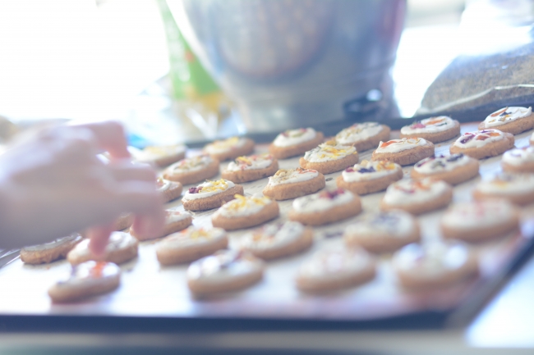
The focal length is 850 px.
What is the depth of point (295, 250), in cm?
62.0
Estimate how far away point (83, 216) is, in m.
0.543
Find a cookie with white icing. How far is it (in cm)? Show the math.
Pixel: (434, 264)
Opposite edges: (393, 267), (477, 261)
Size in pixels = √((477 - 393)² + (267 - 261)²) = 84 px
Actual size ≈ 5.3 cm
Distance = focal length · actual size / size in pixels = 850 · 5.3 / 84 = 53.6 cm
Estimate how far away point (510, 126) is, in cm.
75.6
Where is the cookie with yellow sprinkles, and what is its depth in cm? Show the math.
Pixel: (329, 157)
Opposite edges: (299, 161), (357, 154)
Size in pixels = √((357 - 299)² + (161 - 154)²) = 58 px
Actual size ≈ 5.5 cm
Distance = focal length · actual size / size in pixels = 850 · 5.5 / 58 = 80.6 cm
